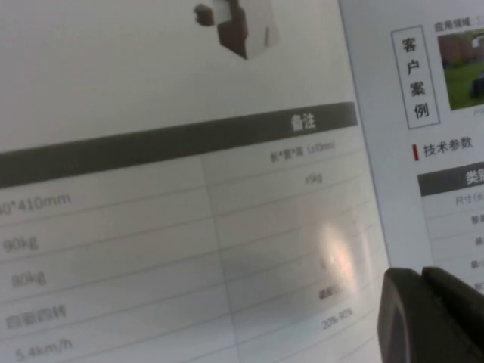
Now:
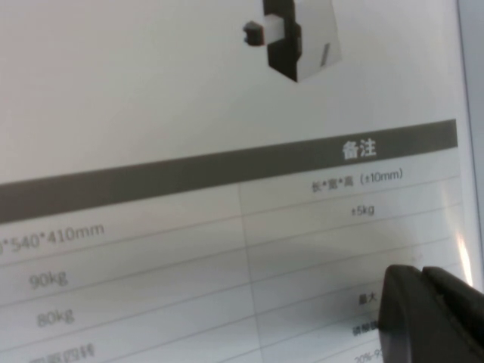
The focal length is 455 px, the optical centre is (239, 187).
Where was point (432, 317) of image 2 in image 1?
on the gripper
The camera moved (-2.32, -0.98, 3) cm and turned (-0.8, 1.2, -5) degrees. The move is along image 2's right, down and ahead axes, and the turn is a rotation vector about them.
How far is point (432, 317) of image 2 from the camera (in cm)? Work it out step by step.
Same point in image 1: it moves with the camera, so can't triangulate
Estimated depth ≈ 8.6 cm
